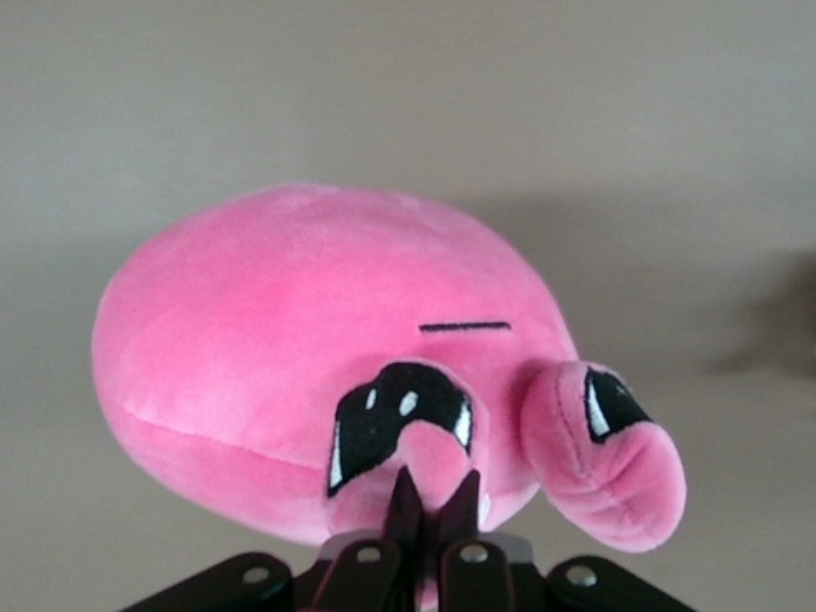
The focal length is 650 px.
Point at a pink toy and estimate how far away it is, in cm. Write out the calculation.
Pixel: (308, 341)
Endpoints: (93, 359), (606, 370)
Size in the image = sqrt((606 - 93)^2 + (370 - 359)^2) = 513 px
Physical size: about 16.2 cm
Depth = focal length * physical size / size in the image = 650 * 16.2 / 513 = 20.5 cm
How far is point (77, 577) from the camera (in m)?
0.543
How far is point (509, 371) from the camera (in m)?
0.197
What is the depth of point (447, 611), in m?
0.096
